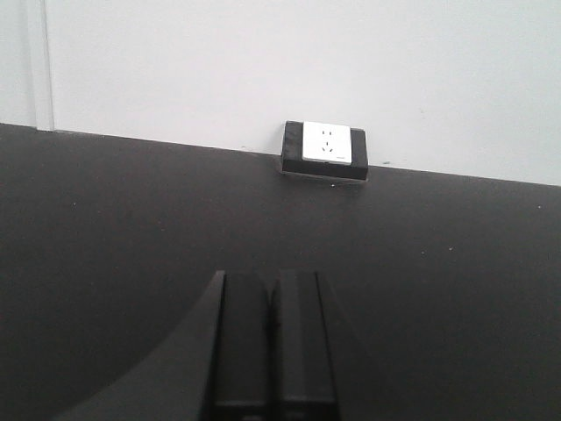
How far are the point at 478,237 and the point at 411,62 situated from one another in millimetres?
329

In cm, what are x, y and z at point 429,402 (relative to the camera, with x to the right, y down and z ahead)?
(11.4, 15.3, 31.6)

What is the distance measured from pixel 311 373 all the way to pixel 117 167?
0.625 metres

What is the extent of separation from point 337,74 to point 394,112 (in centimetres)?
12.6

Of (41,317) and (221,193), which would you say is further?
(221,193)

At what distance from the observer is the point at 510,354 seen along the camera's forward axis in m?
0.375

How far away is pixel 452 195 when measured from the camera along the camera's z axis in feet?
2.372

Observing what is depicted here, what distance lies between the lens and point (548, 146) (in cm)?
81.4

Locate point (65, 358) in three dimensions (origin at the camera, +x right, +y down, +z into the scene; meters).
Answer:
(-0.145, 0.120, 0.310)

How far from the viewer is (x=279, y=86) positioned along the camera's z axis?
0.769 metres

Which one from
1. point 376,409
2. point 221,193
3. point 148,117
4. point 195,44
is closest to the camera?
point 376,409

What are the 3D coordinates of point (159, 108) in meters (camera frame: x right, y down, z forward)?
(-0.201, -0.147, 0.784)

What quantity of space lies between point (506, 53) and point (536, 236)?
1.067 ft

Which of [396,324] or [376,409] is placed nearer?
[376,409]

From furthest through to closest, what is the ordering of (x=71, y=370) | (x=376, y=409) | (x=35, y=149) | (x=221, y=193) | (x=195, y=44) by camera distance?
1. (x=195, y=44)
2. (x=35, y=149)
3. (x=221, y=193)
4. (x=71, y=370)
5. (x=376, y=409)

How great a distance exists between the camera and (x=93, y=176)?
0.613 meters

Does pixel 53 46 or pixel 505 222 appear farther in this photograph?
pixel 53 46

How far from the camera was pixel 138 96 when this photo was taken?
77.5 cm

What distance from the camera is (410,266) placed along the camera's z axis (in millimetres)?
494

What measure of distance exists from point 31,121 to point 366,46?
23.88 inches

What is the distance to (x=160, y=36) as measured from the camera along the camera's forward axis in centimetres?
73.6

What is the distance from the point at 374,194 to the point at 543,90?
0.374 m

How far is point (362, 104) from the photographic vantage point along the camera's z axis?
30.79 inches
